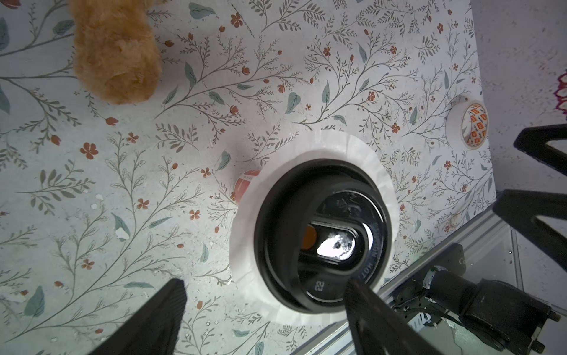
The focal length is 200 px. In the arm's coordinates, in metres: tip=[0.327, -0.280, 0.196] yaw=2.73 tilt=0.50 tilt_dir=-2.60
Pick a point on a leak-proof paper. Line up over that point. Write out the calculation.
Leak-proof paper: pixel (245, 245)
Spot straight below the gripper: (259, 267)
Error right in the picture ~ -0.007 m
Error up in the picture ~ 0.012 m
Picture right, in the arm's axes = (cos(yaw), sin(yaw)) = (cos(2.73), sin(2.73)) = (-0.916, 0.400)
Picture up, in the arm's axes = (-sin(yaw), cos(yaw)) = (-0.400, -0.916)
Move = error right * picture right + error up * picture up = -0.007 * (-0.916, 0.400) + 0.012 * (-0.400, -0.916) = (0.002, -0.014) m
New position = tip + move = (0.327, -0.280) + (0.002, -0.014) = (0.329, -0.294) m
Distance to move = sqrt(0.002**2 + (-0.014)**2) = 0.014 m
Lined up before the move (within 0.02 m)? 0.014 < 0.02, so yes
